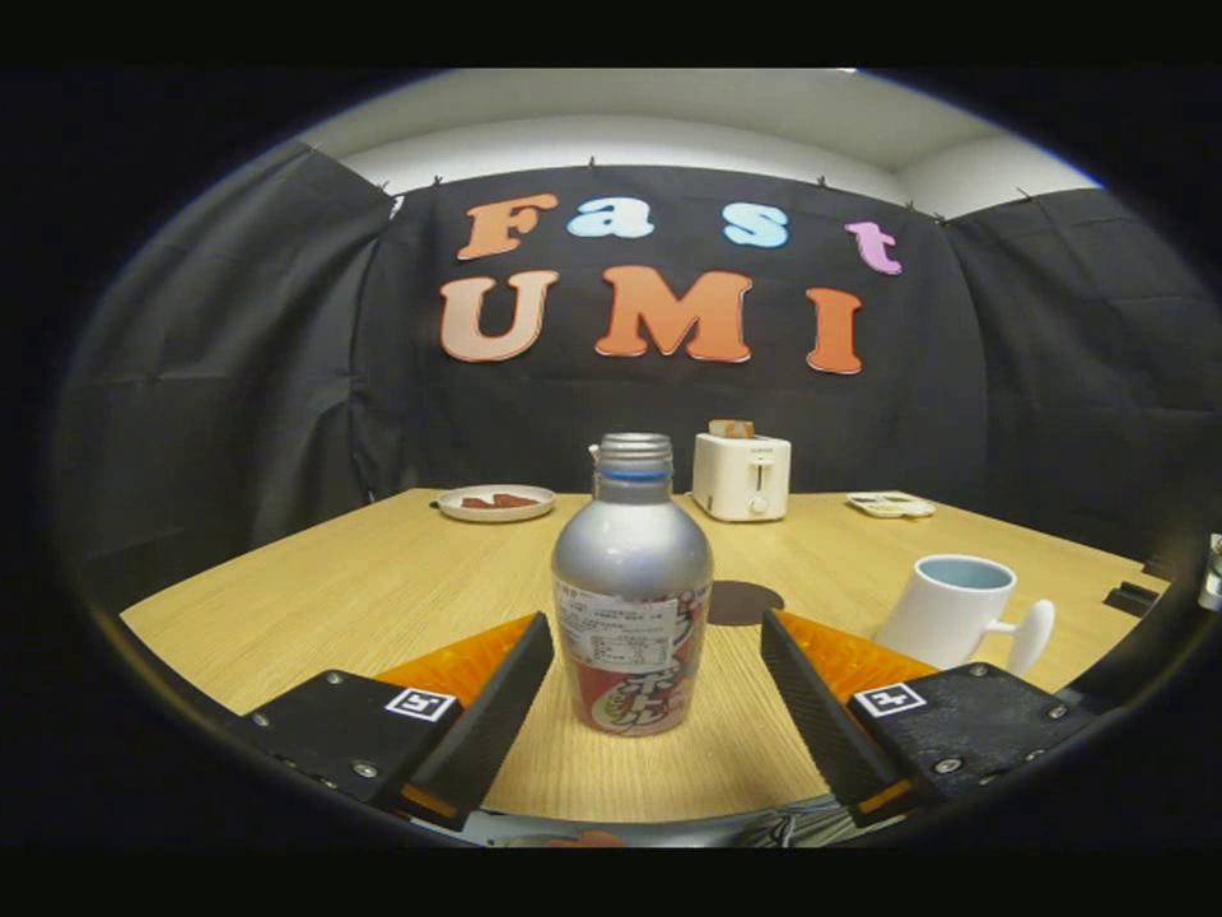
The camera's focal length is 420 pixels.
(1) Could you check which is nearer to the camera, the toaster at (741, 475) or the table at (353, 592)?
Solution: The table.
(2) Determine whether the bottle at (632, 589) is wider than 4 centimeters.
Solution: Yes.
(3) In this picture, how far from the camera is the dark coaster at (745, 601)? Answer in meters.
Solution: Roughly 0.34 meters.
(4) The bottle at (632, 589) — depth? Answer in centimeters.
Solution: Roughly 15 centimeters.
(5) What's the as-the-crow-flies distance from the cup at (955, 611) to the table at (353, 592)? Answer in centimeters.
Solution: Roughly 45 centimeters.
